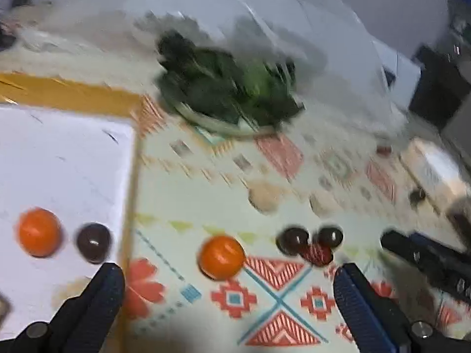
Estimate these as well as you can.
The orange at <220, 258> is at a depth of 22cm.
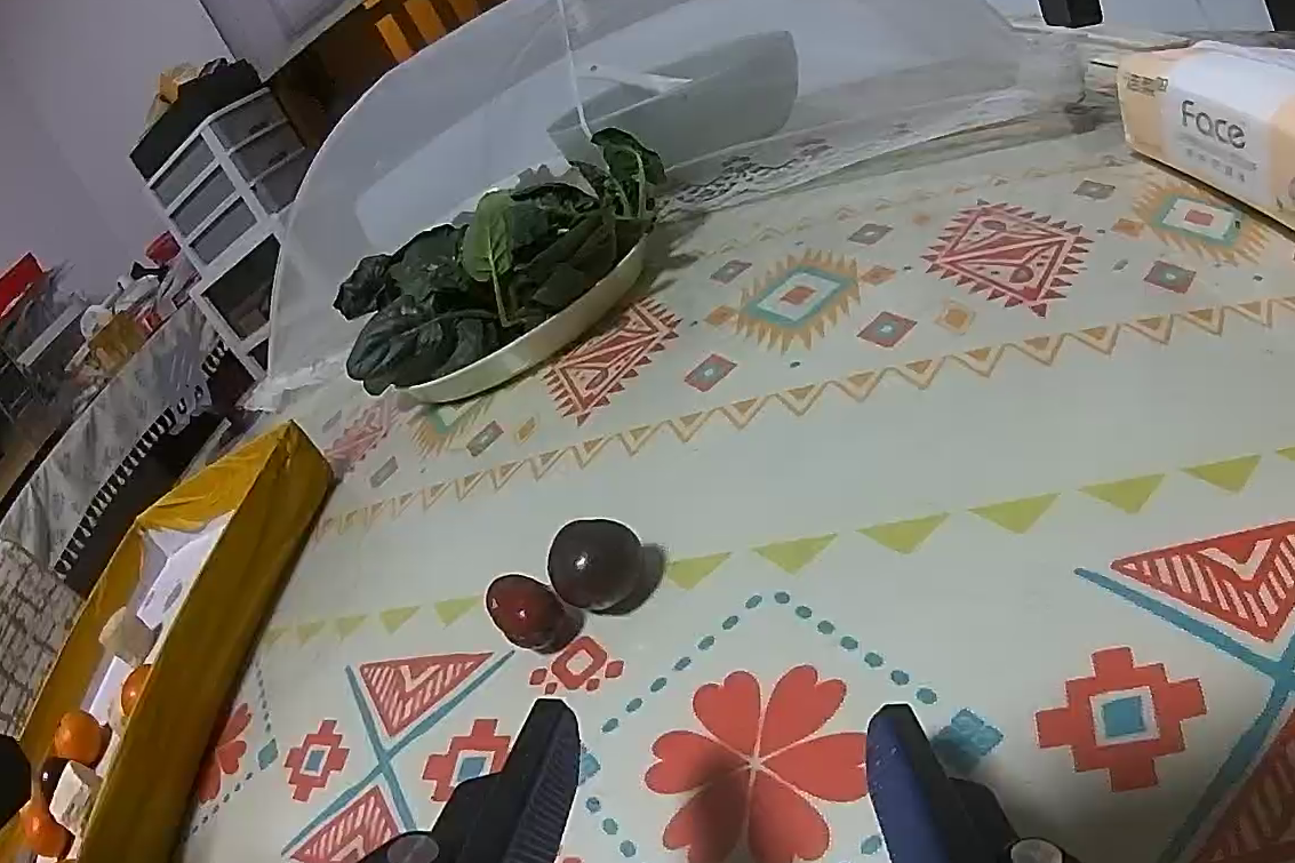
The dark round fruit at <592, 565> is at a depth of 19cm.
